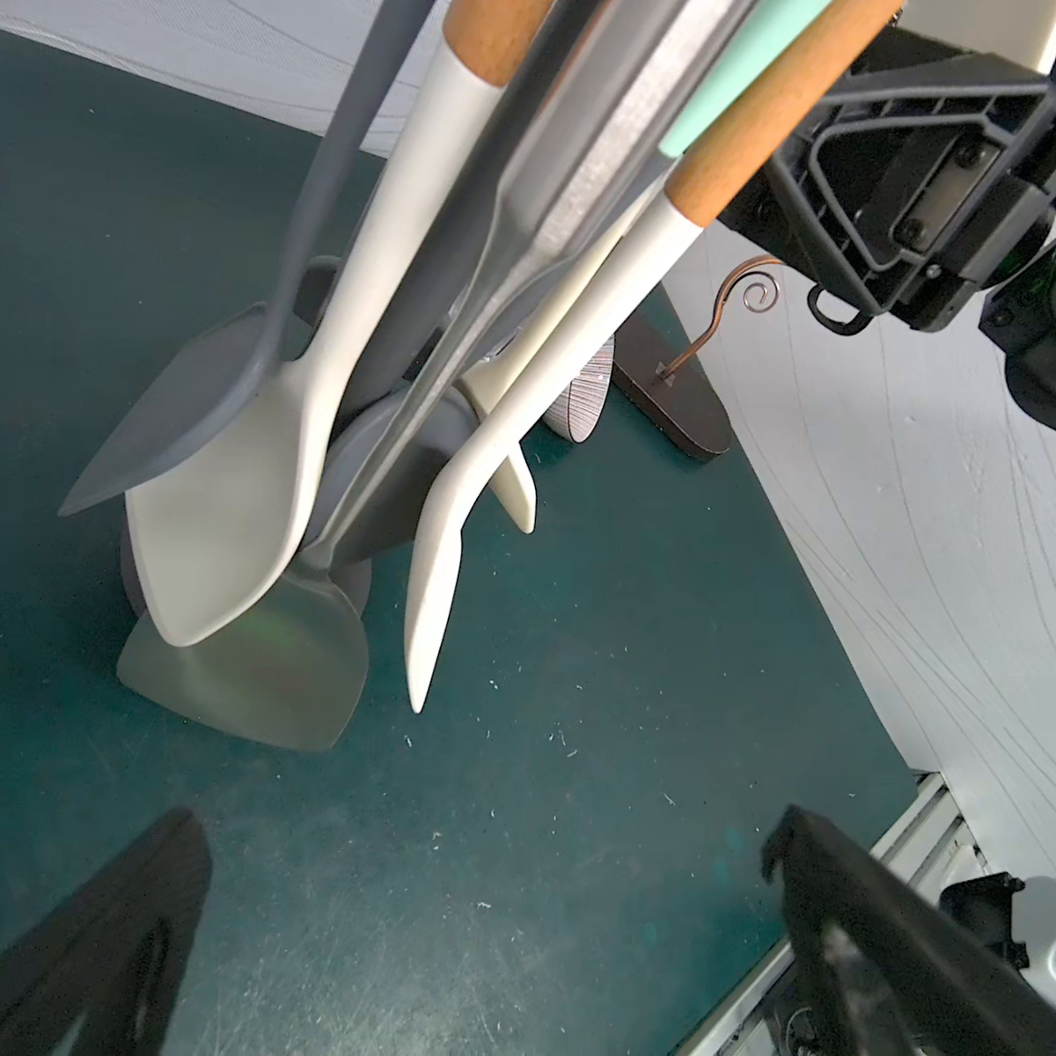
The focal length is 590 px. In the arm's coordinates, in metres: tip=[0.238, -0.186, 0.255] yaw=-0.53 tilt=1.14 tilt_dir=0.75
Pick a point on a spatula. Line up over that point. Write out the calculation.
Spatula: at (442, 548)
Spot straight below the gripper: (209, 899)
Gap right in the image ≈ 0.011 m
Gap up in the image ≈ 0.078 m
Image right, in the arm's axes = (cos(yaw), sin(yaw)) = (cos(-0.53), sin(-0.53)) = (0.863, -0.506)
Image up, in the arm's axes = (-sin(yaw), cos(yaw)) = (0.506, 0.863)
Move = gap right × image right + gap up × image up = 0.011 × (0.863, -0.506) + 0.078 × (0.506, 0.863) = (0.049, 0.062) m
Target = tip + move = (0.238, -0.186) + (0.049, 0.062) = (0.287, -0.124) m
Length of the move = √(0.049² + 0.062²) = 0.079 m
Lined up already (within 0.02 m)? 0.079 ≥ 0.02, so no
